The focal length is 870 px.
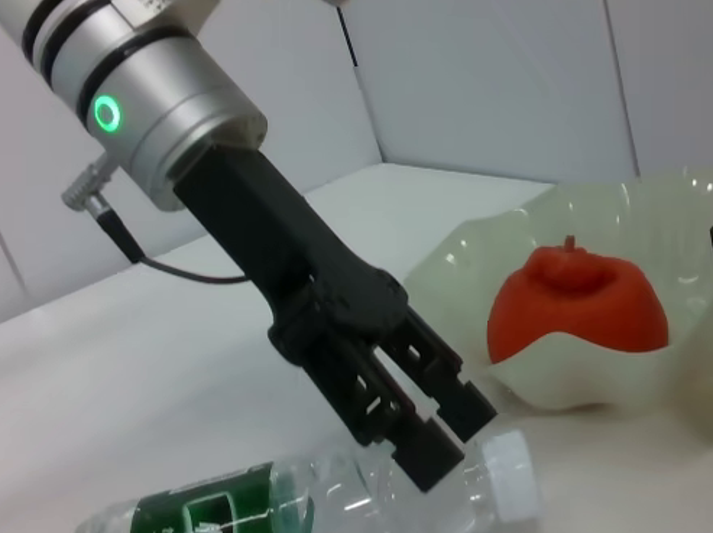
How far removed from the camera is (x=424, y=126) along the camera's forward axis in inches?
35.31

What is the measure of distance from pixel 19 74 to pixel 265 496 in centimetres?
62.9

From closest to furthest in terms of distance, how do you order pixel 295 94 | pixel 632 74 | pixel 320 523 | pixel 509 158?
pixel 320 523
pixel 632 74
pixel 509 158
pixel 295 94

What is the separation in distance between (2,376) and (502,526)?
48.3 cm

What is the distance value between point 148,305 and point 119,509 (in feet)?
1.398

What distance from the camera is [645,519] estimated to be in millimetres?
336

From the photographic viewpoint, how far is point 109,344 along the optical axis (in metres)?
0.702

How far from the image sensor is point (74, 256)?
892mm

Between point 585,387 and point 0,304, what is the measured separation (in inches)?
25.99

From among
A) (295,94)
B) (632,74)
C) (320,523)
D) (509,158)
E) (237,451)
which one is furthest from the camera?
(295,94)

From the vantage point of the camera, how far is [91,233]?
89.7 centimetres

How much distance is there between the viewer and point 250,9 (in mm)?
906

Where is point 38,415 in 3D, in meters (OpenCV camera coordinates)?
(-0.214, 0.101, 0.612)

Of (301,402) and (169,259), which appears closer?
(301,402)

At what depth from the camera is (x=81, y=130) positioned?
86.9cm

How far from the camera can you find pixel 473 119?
2.666ft

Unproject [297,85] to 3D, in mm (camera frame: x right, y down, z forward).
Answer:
(-64, -195, 946)

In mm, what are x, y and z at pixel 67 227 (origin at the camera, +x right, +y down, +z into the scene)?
(-284, -39, 884)

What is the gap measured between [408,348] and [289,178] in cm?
64.6

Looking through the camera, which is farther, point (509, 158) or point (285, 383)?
point (509, 158)

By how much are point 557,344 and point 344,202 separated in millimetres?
545

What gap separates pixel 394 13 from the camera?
2.804 feet

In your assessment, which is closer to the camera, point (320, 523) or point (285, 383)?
point (320, 523)
